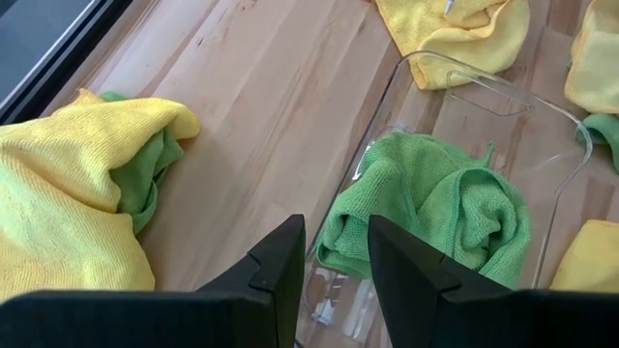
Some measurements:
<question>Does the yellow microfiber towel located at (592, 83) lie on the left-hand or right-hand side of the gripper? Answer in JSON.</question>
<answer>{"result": "right"}</answer>
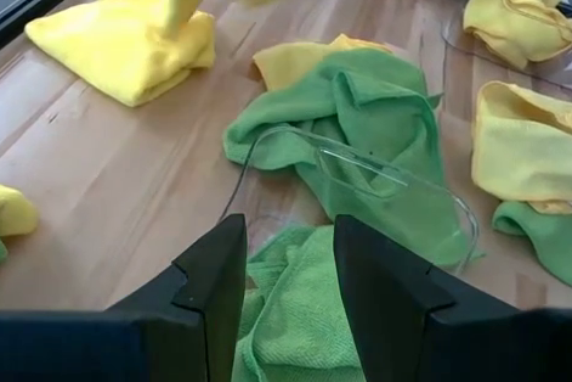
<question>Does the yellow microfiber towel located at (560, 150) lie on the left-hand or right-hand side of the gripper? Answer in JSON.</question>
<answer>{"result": "right"}</answer>
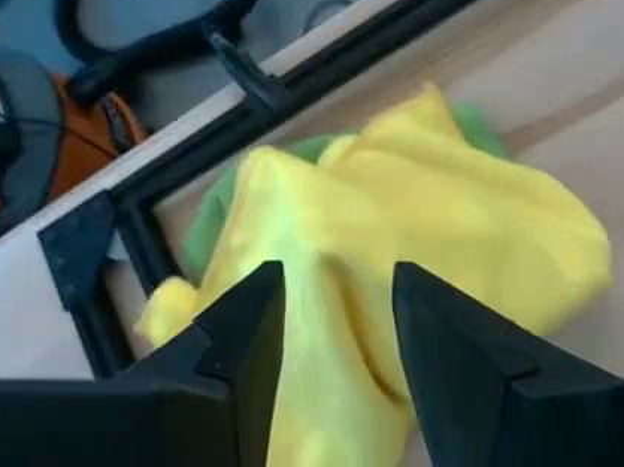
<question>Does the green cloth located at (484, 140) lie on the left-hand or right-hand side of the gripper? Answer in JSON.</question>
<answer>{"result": "right"}</answer>
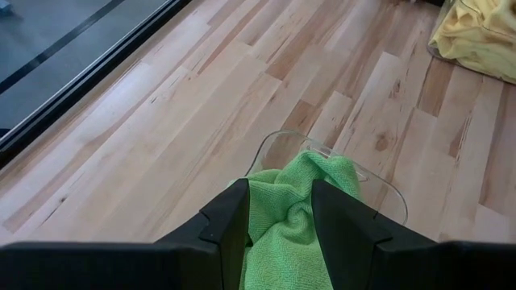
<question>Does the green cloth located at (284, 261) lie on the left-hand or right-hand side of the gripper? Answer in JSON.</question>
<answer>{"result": "right"}</answer>
